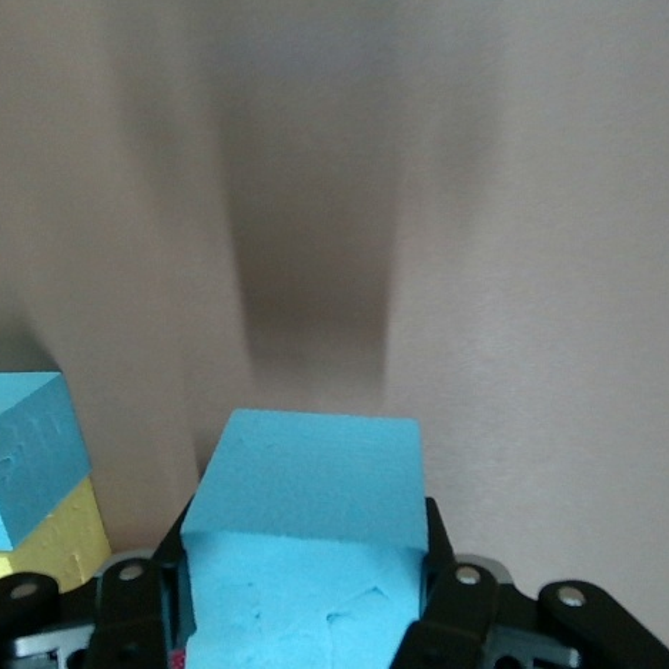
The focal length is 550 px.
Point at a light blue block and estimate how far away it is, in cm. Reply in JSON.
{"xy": [304, 529], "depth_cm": 12.4}
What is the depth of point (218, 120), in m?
0.22
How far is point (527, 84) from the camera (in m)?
0.20
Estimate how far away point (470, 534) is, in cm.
27.6
